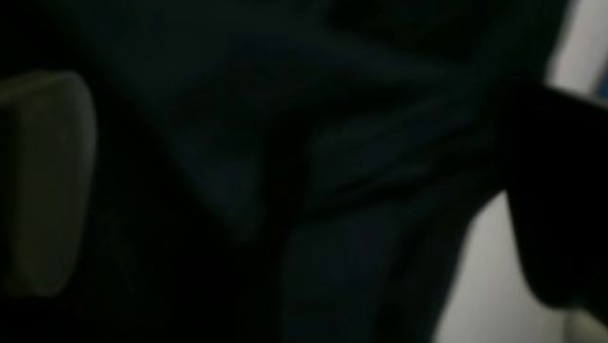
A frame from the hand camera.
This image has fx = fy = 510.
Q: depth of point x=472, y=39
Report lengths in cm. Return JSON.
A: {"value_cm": 25.6}
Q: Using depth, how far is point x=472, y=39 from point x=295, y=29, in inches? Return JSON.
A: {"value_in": 5.0}
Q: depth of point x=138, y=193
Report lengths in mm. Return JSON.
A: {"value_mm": 152}
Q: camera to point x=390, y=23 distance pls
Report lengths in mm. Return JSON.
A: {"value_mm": 214}
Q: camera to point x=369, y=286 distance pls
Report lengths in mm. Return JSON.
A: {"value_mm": 236}
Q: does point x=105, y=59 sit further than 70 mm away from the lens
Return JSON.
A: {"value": true}
